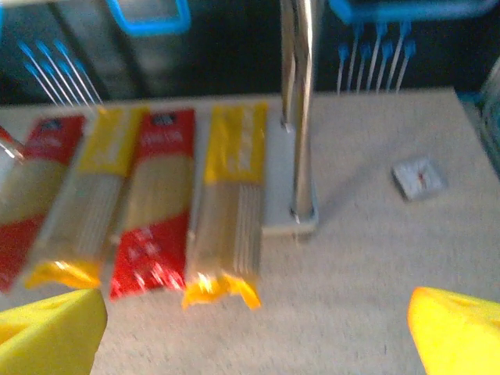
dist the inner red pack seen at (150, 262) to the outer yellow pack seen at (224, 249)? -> 8.0 cm.
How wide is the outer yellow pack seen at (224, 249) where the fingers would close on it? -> 7.4 cm.
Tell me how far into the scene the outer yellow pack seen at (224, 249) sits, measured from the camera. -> 32.3 cm.
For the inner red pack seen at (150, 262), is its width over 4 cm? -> Yes.
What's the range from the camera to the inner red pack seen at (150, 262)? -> 32.4 cm.
